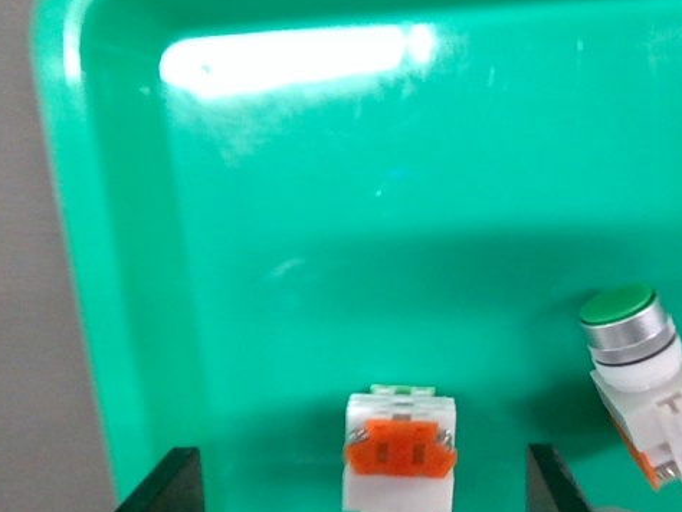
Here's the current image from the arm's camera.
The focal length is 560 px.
**Question:** Give the lateral move that would center the gripper on the orange-red block @ (397, 468). Tell me briefly.
**Answer:** Maybe 0.9 cm right.

**Question:** What is the remaining forward travel for the fingers to reach the orange-red block @ (397, 468)? Tell me briefly.
**Answer:** About 1.9 cm.

